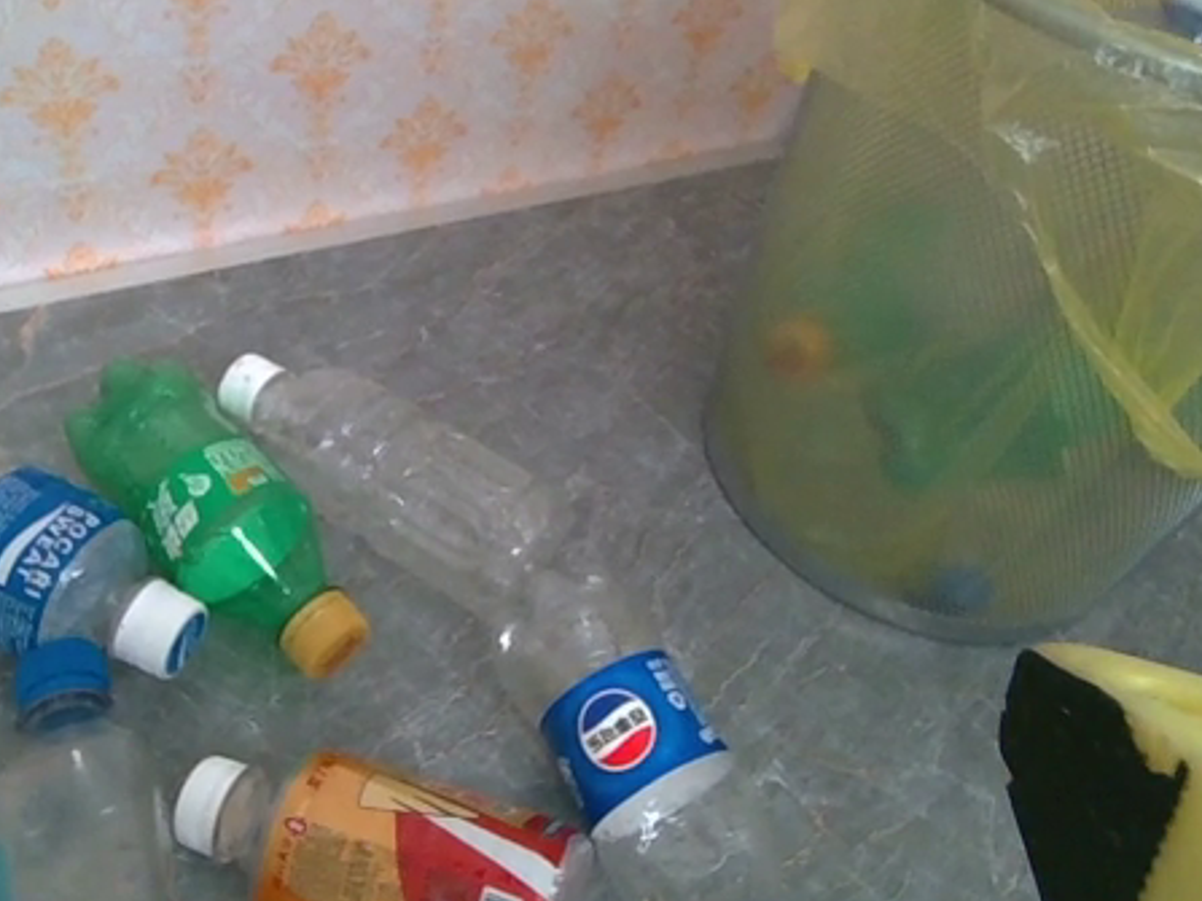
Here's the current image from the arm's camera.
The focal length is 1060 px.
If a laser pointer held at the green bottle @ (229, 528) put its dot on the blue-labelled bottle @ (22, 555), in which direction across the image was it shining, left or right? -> left
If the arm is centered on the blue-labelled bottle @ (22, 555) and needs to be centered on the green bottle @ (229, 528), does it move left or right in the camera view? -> right
